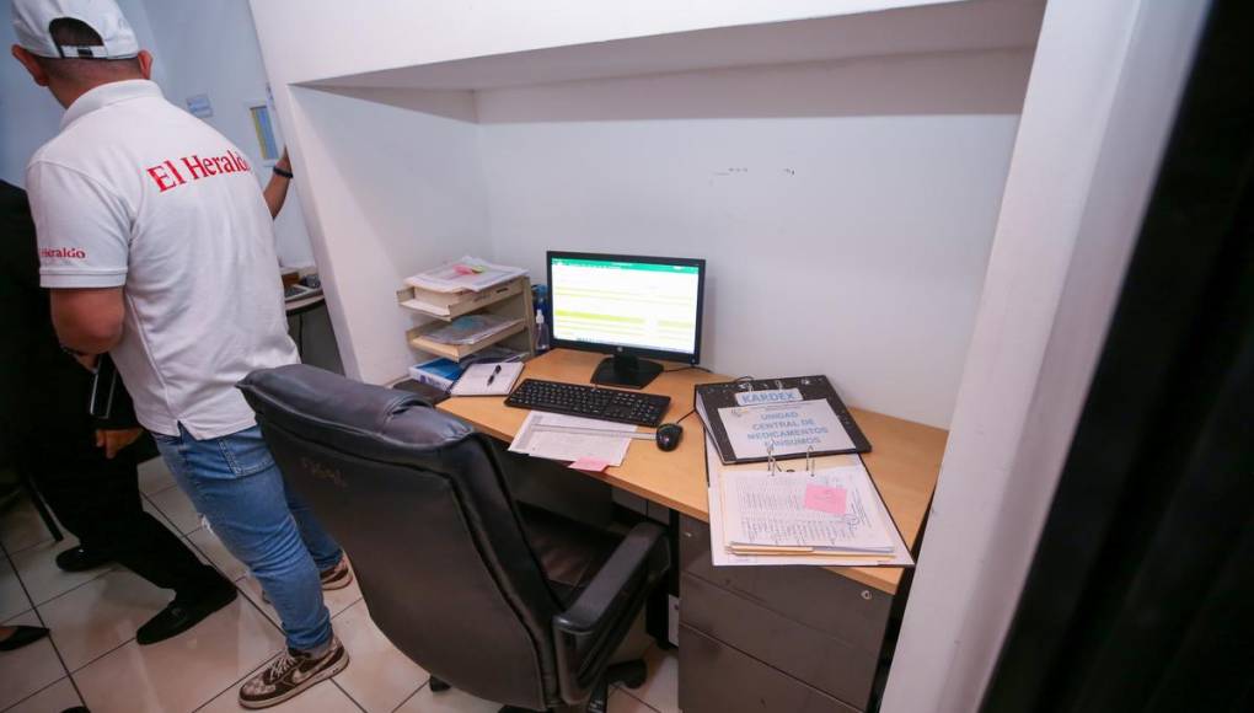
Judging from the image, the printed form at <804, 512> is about twenty-nine centimetres long.
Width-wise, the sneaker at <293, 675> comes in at eleven centimetres.
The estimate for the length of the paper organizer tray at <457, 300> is thirty-six centimetres.
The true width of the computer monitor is thirty-nine centimetres.
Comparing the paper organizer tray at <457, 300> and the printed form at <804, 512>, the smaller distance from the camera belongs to the printed form.
